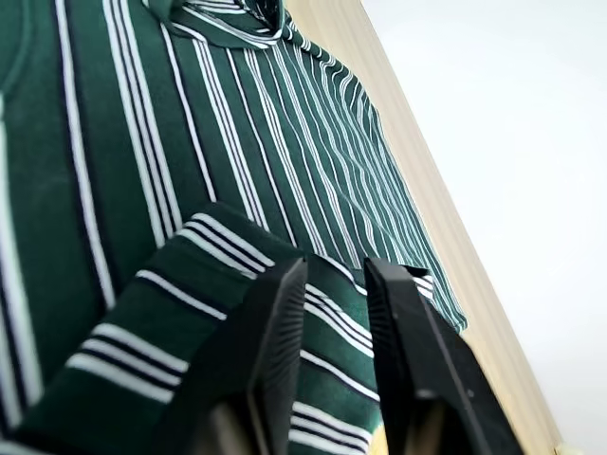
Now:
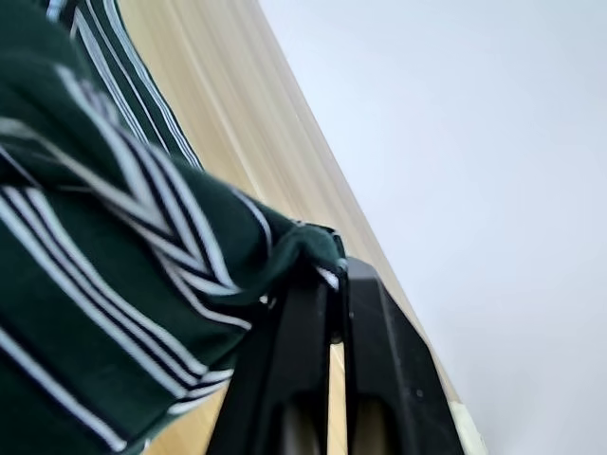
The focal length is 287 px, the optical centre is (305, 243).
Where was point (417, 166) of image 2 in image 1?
[561, 202]
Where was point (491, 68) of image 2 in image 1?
out of view
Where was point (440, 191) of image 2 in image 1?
[586, 227]
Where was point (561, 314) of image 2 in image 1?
out of view
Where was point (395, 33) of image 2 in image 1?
[542, 81]
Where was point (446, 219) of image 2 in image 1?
[591, 256]
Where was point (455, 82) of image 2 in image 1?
[606, 126]
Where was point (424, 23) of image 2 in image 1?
[573, 72]
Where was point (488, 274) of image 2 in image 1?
out of view
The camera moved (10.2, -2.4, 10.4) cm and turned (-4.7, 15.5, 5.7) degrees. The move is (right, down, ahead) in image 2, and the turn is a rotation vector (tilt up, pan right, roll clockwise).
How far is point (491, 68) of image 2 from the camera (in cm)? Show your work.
Same point in image 1: out of view, so can't triangulate
Depth by eye ~ 46.7 cm
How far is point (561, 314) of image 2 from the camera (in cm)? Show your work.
Same point in image 1: out of view, so can't triangulate
Depth by eye ~ 49.4 cm
